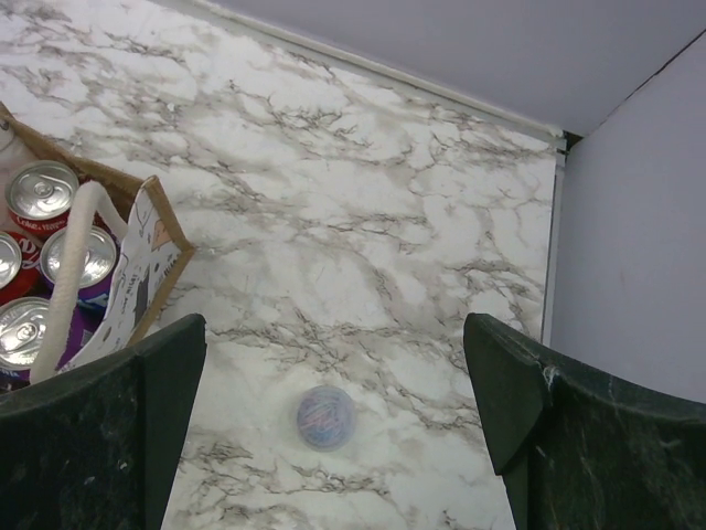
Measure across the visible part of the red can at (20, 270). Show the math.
Actual span ≈ 5.0 cm
Endpoints: (20, 234), (20, 296)
Apparent span = 296 - 234 = 62 px
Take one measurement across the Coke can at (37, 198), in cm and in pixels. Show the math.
Actual span ≈ 6.0 cm
Endpoints: (27, 231), (50, 161)
Apparent span = sqrt((50 - 27)^2 + (231 - 161)^2) = 74 px
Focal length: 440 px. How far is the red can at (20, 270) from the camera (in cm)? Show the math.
Distance = focal length * actual span / apparent span = 440 * 5.0 / 62 = 35.5 cm
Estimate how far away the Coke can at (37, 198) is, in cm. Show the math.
Distance = focal length * actual span / apparent span = 440 * 6.0 / 74 = 35.7 cm
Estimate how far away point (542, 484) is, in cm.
9.1
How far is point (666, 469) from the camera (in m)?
0.057
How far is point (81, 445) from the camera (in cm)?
7.8
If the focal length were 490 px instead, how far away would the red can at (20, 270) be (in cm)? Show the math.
Distance = focal length * actual span / apparent span = 490 * 5.0 / 62 = 39.5 cm
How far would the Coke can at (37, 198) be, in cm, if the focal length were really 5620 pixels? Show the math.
Distance = focal length * actual span / apparent span = 5620 * 6.0 / 74 = 455.7 cm
